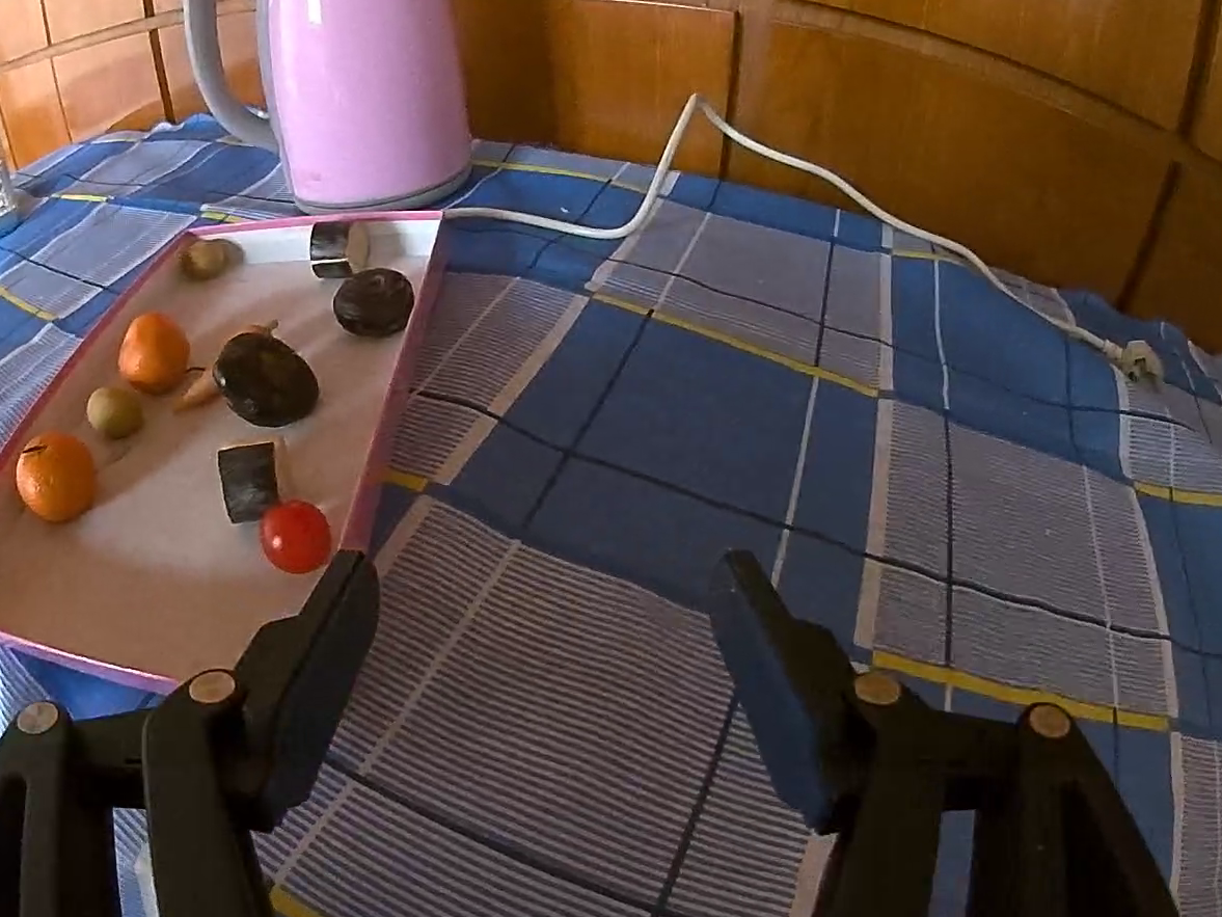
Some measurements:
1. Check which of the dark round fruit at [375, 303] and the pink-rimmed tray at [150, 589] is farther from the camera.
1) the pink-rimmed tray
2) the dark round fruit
2
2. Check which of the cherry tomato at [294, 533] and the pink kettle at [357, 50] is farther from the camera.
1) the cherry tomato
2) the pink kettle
2
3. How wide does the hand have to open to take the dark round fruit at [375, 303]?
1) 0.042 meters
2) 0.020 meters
1
